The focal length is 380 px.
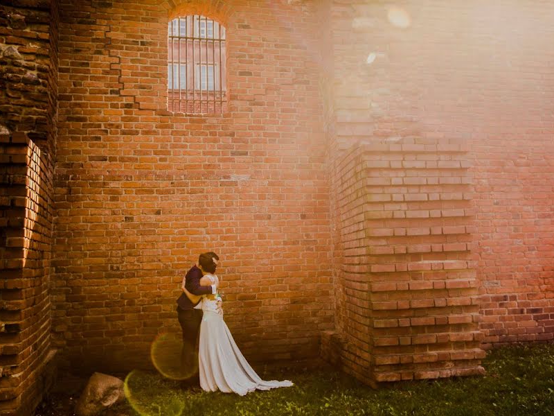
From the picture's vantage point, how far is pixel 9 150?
351cm

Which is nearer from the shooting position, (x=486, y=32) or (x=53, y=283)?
(x=53, y=283)

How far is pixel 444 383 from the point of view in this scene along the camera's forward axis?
152 inches

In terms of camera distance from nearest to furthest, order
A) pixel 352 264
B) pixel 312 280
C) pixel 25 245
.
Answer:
pixel 25 245 → pixel 352 264 → pixel 312 280

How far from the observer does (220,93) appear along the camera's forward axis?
18.5ft

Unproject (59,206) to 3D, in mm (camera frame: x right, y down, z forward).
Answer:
(-2766, -13, 4912)

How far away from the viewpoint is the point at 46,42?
4.59m

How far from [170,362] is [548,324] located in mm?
5164

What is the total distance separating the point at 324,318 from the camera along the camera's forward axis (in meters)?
5.34

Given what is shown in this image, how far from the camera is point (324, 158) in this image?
220 inches

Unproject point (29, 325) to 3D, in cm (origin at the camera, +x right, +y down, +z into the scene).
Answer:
(-238, 113, 371)

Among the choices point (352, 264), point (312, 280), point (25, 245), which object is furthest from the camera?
point (312, 280)

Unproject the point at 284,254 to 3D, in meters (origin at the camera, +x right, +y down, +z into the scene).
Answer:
(0.11, 0.64, 5.34)

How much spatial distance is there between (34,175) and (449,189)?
434 cm

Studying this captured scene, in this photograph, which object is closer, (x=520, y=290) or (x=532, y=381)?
(x=532, y=381)

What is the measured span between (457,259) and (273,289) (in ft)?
7.75

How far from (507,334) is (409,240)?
2.45 m

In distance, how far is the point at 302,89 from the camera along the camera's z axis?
565 centimetres

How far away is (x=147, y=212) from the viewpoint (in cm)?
510

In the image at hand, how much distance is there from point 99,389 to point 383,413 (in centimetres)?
283

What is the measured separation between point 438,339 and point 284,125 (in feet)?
11.1

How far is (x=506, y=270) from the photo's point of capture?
5334 mm
